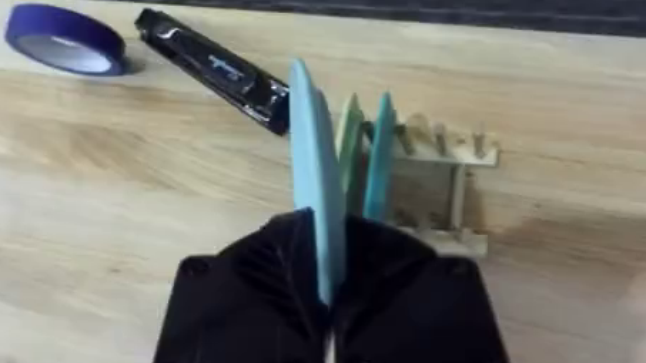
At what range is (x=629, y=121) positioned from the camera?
0.378 meters

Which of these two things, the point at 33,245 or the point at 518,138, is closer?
the point at 518,138

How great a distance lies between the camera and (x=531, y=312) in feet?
1.207

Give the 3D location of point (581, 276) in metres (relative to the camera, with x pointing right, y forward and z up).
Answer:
(0.180, 0.364, -0.067)

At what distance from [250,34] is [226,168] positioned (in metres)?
0.129

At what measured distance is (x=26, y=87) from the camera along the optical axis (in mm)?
548

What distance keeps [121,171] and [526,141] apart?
0.357 m

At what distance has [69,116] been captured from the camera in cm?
52.3

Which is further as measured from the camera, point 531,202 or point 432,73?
point 432,73

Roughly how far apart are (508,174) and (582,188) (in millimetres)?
52

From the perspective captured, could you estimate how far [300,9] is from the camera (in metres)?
1.472

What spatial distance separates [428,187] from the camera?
15.89 inches

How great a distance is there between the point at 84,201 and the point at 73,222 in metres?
0.023

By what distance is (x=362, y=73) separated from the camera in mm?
445

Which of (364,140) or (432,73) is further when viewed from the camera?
(432,73)

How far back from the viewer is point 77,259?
48.3 cm

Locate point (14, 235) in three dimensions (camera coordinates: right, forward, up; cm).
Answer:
(-30.1, 50.9, -5.3)

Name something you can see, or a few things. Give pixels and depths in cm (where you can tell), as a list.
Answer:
- pale plate (352, 140): 30.1 cm
- light blue plate (313, 153)
- rack (448, 185): 40.0 cm
